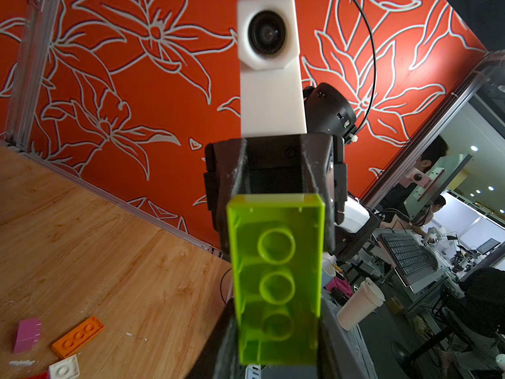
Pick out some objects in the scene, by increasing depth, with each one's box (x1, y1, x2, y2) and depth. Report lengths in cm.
1. purple toy brick: [13, 318, 41, 353]; 33.5 cm
2. orange toy brick: [52, 316, 104, 359]; 36.5 cm
3. white tumbler: [337, 278, 385, 331]; 75.6 cm

